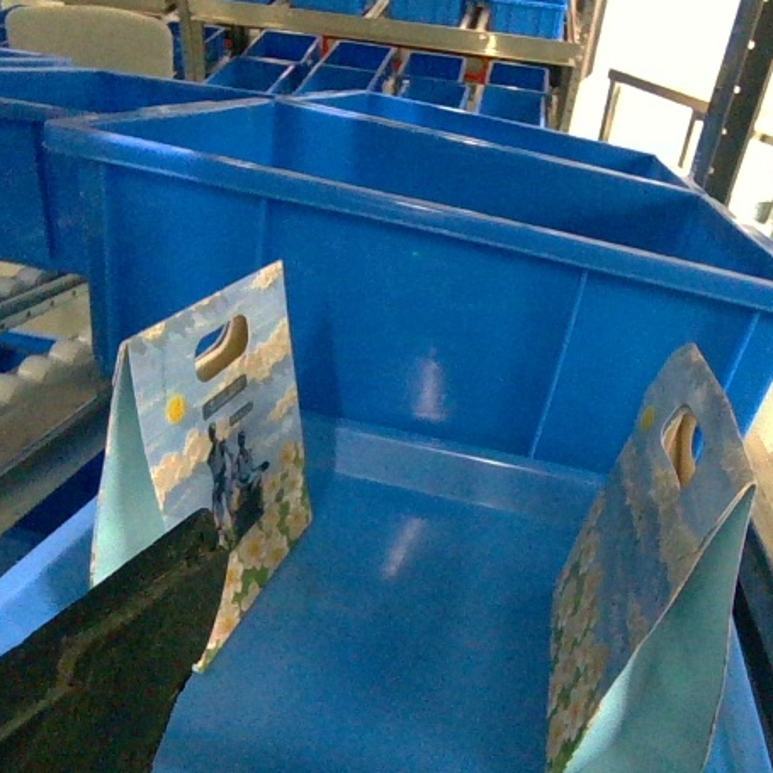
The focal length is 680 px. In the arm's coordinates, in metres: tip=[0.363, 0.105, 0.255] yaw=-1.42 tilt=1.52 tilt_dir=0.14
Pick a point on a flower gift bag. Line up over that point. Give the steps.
Flower gift bag: pixel (203, 434)
Where the gripper would land: below the image
Offset right in the image ≈ -0.102 m
Offset up in the image ≈ 0.151 m
Image right, in the arm's axes = (cos(yaw), sin(yaw)) = (cos(-1.42), sin(-1.42)) = (0.150, -0.989)
Image up, in the arm's axes = (-sin(yaw), cos(yaw)) = (0.989, 0.150)
Move = offset right × image right + offset up × image up = -0.102 × (0.150, -0.989) + 0.151 × (0.989, 0.150) = (0.134, 0.124) m
New position = tip + move = (0.363, 0.105) + (0.134, 0.124) = (0.497, 0.229) m
Distance to move = √(0.134² + 0.124²) = 0.183 m
Lined up before moving (within 0.02 m)? 0.183 ≥ 0.02, so no
